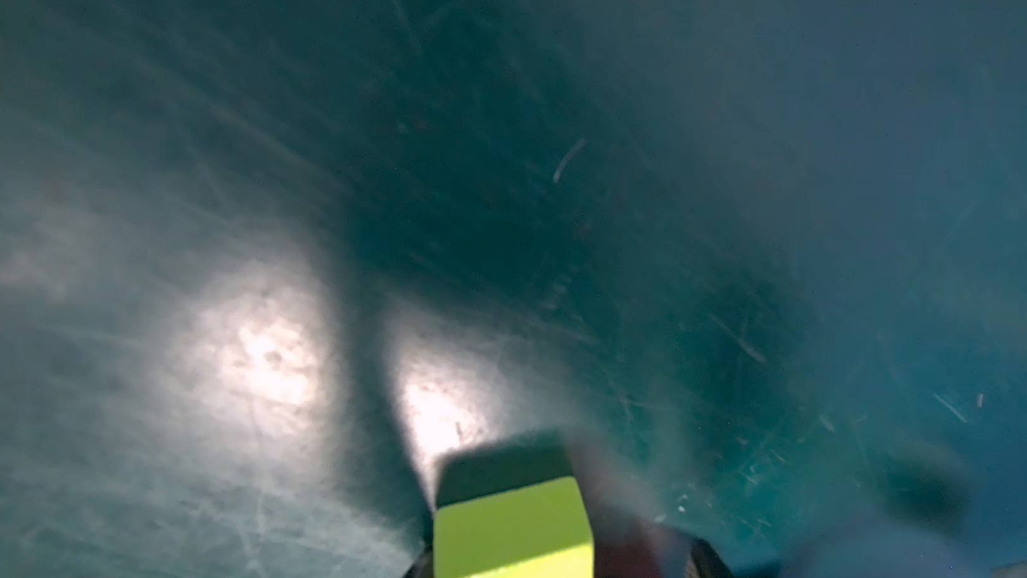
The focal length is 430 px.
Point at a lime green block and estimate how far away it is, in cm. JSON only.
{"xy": [515, 539], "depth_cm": 8.1}
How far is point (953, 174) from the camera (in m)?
0.075
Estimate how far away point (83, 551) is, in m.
0.071
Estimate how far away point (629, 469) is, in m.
0.096
